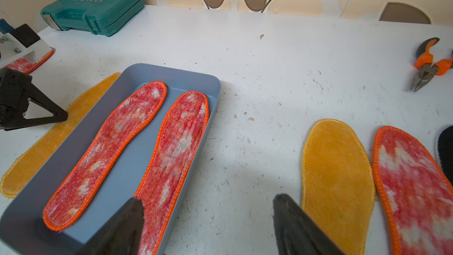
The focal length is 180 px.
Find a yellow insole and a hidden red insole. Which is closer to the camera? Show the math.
Yellow insole: at (338, 197), depth ≈ 20.3 cm
Hidden red insole: at (131, 116), depth ≈ 30.4 cm
Depths: 20.3 < 30.4
Closer: yellow insole
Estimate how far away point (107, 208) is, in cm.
22.9
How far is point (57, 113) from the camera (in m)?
0.311
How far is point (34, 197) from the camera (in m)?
0.229
